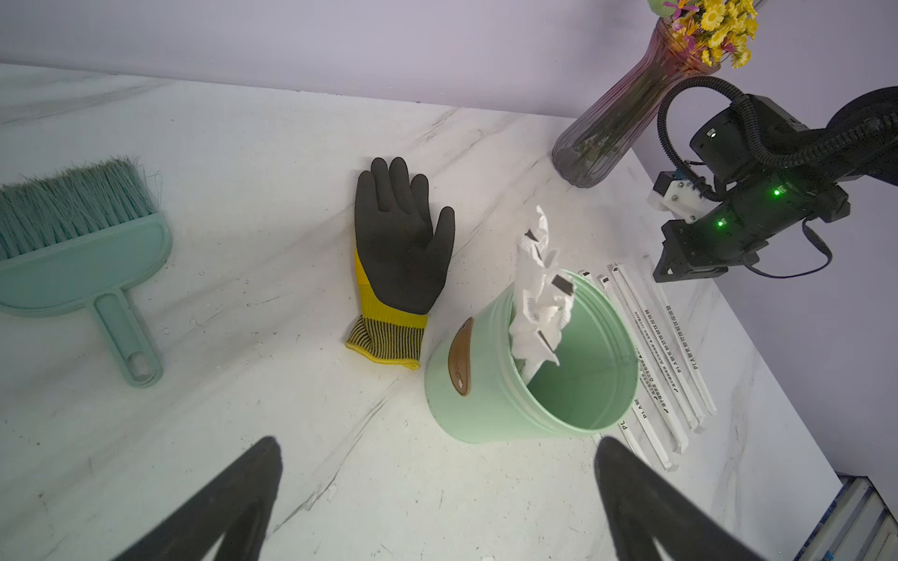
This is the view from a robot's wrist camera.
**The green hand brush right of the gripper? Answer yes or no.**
No.

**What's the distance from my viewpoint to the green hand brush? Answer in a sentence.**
The estimated depth of the green hand brush from the camera is 0.257 metres.

